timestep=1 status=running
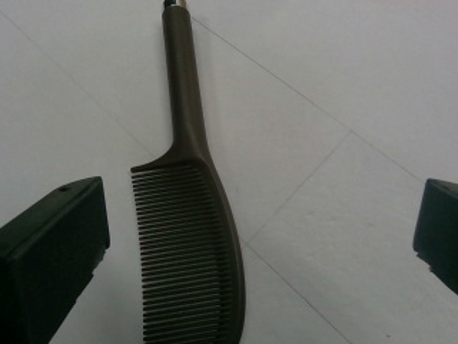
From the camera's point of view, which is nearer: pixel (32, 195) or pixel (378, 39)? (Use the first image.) Pixel (32, 195).
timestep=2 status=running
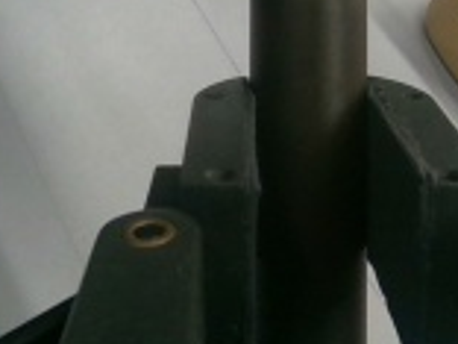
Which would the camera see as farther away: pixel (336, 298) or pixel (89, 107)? Pixel (89, 107).
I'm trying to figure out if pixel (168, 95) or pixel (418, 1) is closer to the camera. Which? Pixel (168, 95).
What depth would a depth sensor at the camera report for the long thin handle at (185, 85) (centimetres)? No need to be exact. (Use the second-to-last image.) Around 19 centimeters.
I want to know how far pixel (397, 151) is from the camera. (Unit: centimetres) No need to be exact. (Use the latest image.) Around 8 centimeters.
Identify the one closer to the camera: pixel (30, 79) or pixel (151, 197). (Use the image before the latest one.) Pixel (151, 197).
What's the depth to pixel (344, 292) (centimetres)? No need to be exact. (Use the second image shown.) Around 9 centimeters.
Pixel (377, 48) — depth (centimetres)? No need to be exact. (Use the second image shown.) Around 30 centimeters.
